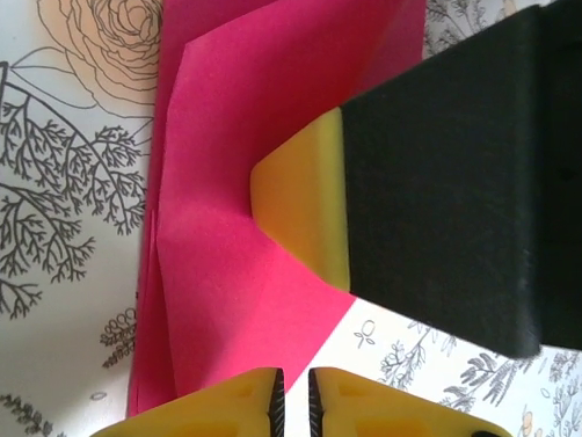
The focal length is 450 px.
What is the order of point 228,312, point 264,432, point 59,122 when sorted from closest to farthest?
1. point 264,432
2. point 59,122
3. point 228,312

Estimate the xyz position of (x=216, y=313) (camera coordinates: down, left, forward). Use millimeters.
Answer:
(24, 19, 113)

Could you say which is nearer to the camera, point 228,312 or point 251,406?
point 251,406

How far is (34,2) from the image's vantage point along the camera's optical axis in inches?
3.35

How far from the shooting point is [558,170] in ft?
0.259

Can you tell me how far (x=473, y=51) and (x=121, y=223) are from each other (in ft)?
0.253

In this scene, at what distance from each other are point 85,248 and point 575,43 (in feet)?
0.327

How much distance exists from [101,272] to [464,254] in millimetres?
74

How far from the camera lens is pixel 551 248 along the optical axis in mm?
80

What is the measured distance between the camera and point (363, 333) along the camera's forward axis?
15.0cm

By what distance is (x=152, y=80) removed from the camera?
100 millimetres

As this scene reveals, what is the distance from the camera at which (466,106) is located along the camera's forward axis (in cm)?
7.6

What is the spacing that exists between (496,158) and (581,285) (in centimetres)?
2.8

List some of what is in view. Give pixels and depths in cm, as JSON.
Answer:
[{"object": "folded magenta paper sheet", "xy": [226, 175], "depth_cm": 11.3}]

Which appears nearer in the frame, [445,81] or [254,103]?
[445,81]

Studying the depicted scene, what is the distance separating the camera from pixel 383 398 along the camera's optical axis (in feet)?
0.242

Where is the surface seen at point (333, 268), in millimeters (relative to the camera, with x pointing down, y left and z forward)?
(10, -8, 88)

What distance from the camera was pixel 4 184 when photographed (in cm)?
8.5
